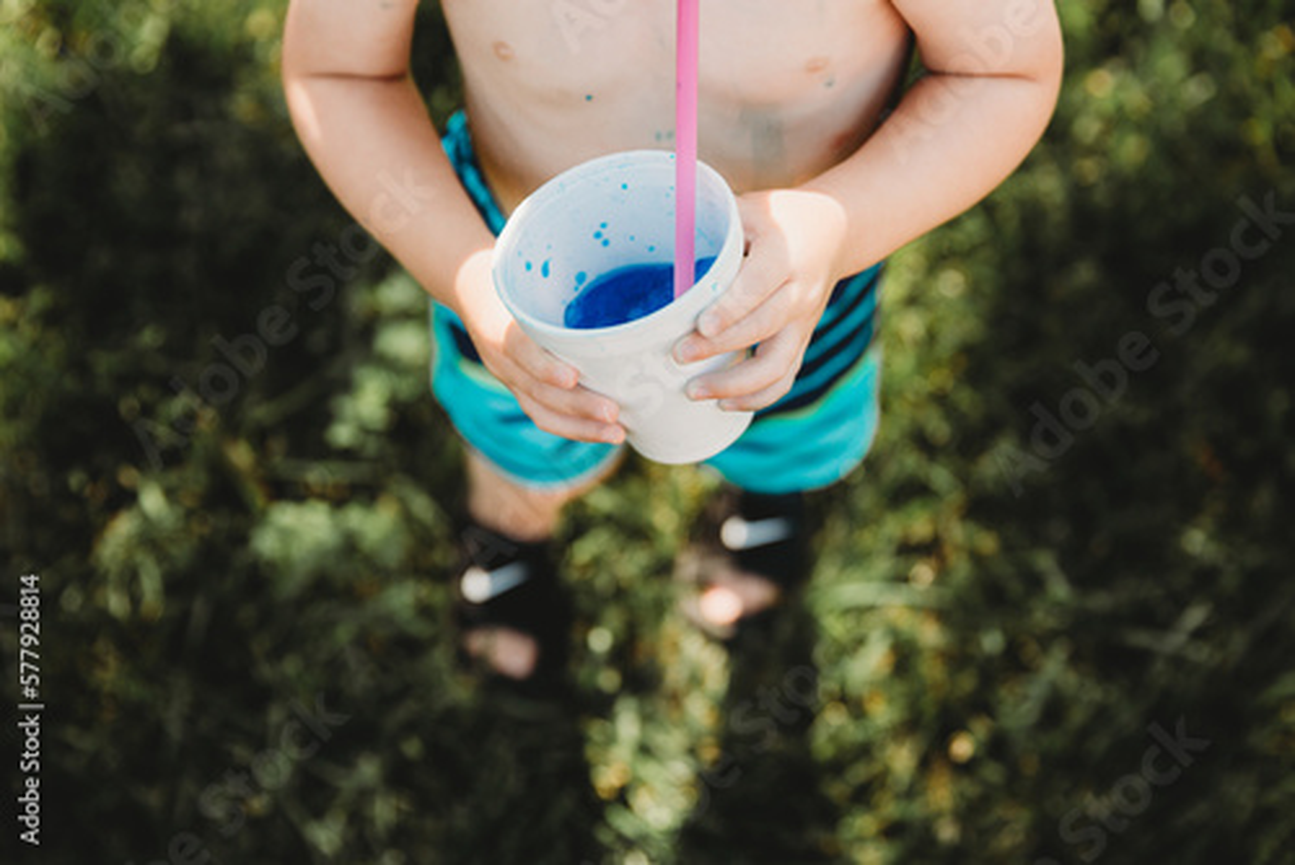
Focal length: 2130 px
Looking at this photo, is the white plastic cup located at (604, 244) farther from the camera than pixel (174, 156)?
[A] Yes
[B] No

[B]

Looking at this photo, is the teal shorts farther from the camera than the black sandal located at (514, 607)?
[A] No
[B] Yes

[A]

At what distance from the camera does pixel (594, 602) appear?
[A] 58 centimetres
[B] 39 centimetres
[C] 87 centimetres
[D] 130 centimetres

[D]

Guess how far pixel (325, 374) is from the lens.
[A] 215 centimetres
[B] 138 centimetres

[B]

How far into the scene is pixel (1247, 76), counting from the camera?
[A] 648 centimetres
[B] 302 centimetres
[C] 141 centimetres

[C]

